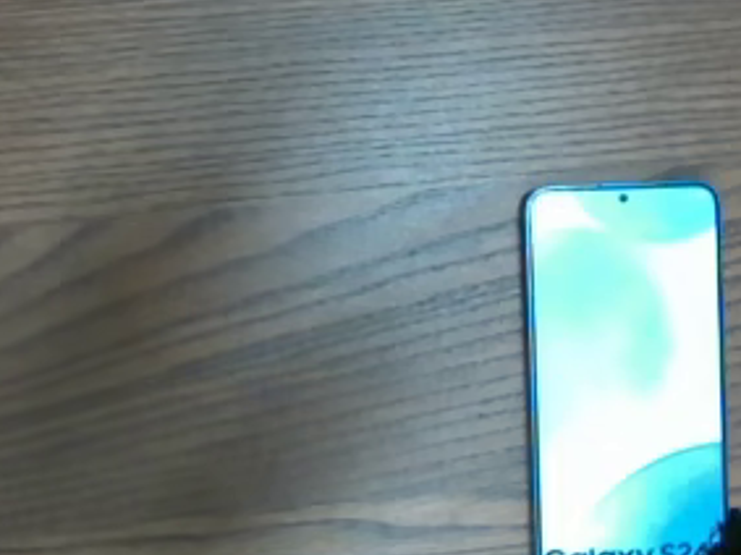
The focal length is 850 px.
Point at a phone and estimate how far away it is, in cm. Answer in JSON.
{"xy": [621, 236], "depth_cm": 32.5}
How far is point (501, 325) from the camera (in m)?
0.333
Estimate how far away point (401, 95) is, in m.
0.330
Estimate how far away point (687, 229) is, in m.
0.325
